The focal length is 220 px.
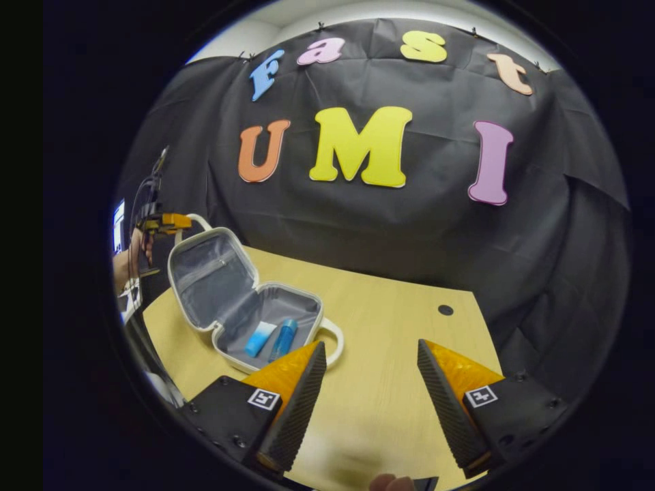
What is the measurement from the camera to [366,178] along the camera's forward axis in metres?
0.774

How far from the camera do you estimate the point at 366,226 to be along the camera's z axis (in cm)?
82.1

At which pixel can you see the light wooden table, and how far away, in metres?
[384,327], 0.545 metres

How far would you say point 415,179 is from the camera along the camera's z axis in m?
0.706

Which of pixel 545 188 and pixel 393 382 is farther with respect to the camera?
pixel 545 188

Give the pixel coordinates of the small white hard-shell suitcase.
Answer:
(207, 279)

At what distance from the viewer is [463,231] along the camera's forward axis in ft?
2.272

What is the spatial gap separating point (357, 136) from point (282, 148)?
32.1cm

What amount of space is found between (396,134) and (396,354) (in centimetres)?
78.3

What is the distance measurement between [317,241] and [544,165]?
986 millimetres

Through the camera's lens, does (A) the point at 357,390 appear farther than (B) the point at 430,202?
No

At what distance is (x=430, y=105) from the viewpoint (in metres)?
0.595

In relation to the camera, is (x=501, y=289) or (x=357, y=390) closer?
(x=357, y=390)

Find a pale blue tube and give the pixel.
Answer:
[259, 339]

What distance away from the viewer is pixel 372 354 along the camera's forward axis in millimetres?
452

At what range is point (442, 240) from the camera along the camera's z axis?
73.1 centimetres

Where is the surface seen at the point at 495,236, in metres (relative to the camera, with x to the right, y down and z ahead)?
(0.606, -0.052, 0.651)

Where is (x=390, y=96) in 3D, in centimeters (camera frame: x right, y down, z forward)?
(19.4, -64.3, 64.0)

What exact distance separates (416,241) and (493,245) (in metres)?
0.303

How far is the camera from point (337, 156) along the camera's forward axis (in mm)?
783
